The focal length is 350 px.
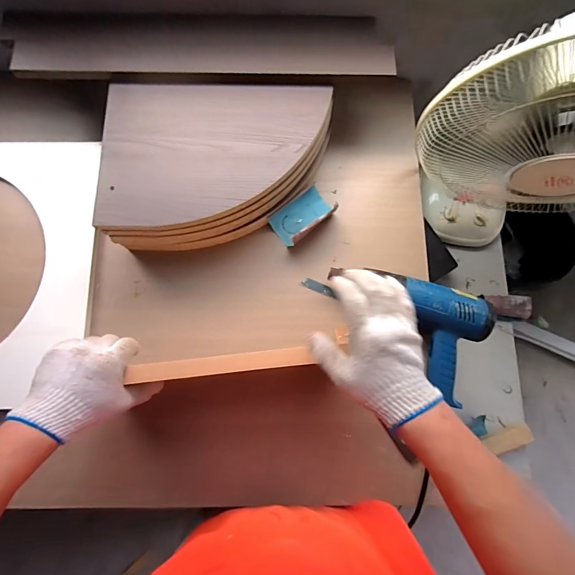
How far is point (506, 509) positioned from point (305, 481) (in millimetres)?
344

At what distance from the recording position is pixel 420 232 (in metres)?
0.666

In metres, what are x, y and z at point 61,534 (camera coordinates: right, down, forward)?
(-0.765, 0.837, 1.197)

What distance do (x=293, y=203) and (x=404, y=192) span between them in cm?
21.7

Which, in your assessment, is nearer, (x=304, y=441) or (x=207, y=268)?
(x=304, y=441)

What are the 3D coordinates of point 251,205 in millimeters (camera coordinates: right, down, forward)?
(-59, -131, 569)

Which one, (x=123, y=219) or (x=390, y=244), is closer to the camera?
(x=123, y=219)

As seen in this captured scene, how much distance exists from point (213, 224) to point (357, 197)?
28.4 centimetres

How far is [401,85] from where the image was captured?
0.720m

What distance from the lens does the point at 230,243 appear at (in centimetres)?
66.2

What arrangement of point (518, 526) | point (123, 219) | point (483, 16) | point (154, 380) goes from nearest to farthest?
point (518, 526) → point (154, 380) → point (123, 219) → point (483, 16)

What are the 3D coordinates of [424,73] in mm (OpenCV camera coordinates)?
(279, -440, 728)

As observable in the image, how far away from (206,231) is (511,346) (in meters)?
0.724

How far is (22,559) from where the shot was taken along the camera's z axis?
1.135 m

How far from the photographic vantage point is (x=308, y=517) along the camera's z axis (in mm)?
436

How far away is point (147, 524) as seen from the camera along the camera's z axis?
50.74 inches

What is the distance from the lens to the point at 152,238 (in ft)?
1.876

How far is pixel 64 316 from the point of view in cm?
67.9

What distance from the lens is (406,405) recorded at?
36.2 centimetres

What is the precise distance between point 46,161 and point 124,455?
84.5 centimetres

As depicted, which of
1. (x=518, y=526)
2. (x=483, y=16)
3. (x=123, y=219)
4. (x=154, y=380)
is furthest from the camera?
(x=483, y=16)

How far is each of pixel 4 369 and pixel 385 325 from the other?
654 mm

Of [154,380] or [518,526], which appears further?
[154,380]
